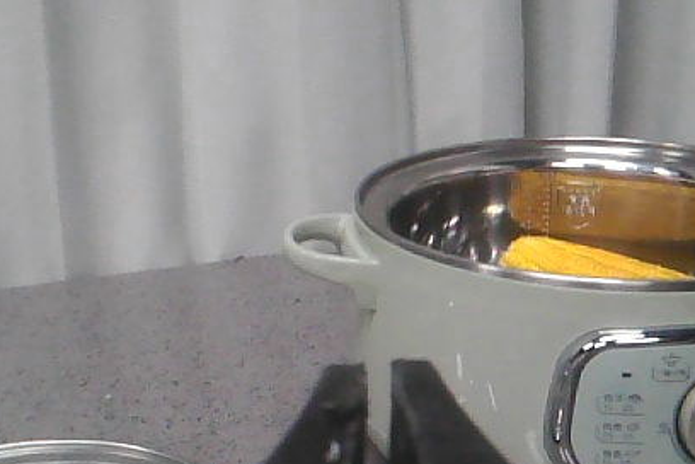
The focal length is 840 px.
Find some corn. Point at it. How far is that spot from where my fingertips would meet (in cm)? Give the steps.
Where the fingertips would meet: pixel (371, 462), depth ~ 11.6 cm
Corn: pixel (534, 253), depth ~ 48.4 cm
Ahead = object depth - fingertip depth = 48.4 - 11.6 = 36.8 cm
Right of the fingertips ~ 9.3 cm
Down from the fingertips ~ -1.6 cm
Straight-line distance = sqrt(ahead**2 + right**2 + down**2) = sqrt(36.8**2 + 9.3**2 + (-1.6)**2) = 38.0 cm
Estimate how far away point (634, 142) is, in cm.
52.2
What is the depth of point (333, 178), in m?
0.707
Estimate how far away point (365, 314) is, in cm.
39.4
